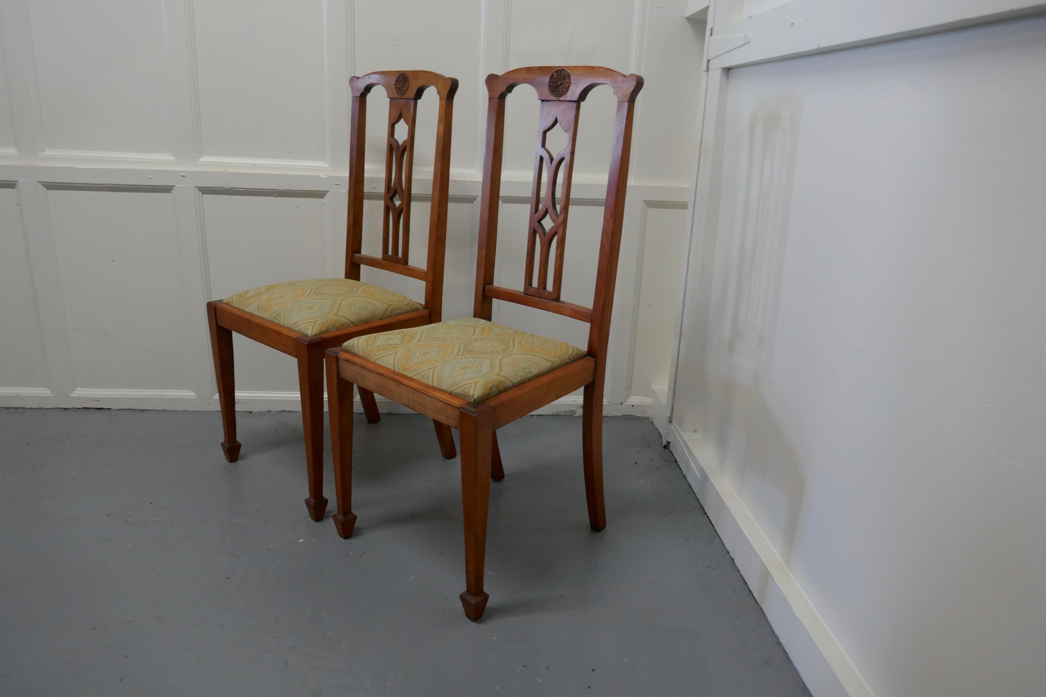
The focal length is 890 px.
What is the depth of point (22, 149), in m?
2.382
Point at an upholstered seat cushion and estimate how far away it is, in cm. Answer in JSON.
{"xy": [467, 356], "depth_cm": 178.2}
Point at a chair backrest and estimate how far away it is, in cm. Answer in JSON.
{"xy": [544, 198], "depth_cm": 202.4}
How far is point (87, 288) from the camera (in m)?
2.495
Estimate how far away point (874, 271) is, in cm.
148.9
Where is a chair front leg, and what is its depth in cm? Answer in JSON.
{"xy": [475, 503], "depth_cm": 168.5}
